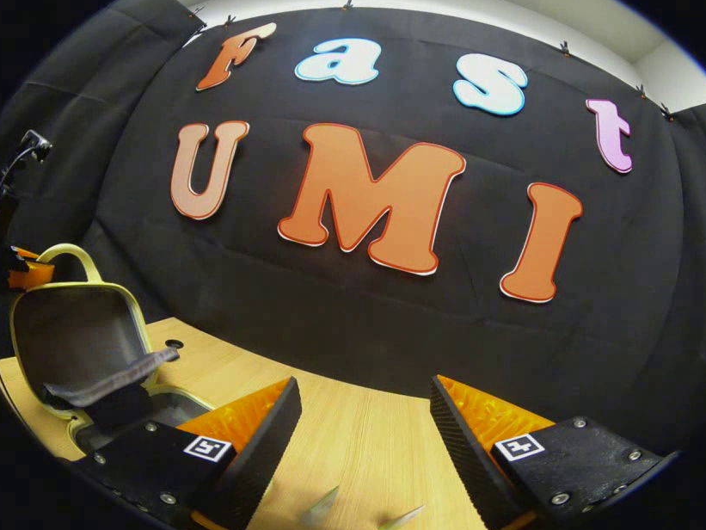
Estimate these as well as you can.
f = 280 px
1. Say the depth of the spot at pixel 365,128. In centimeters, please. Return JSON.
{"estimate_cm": 56}
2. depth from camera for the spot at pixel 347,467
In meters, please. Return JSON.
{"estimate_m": 0.37}
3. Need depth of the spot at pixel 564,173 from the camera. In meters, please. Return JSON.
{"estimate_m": 0.49}
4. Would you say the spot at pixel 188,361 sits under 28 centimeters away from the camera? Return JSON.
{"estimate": false}
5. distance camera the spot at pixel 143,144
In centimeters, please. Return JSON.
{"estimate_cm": 68}
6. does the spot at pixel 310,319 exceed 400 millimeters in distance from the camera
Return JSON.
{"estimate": true}
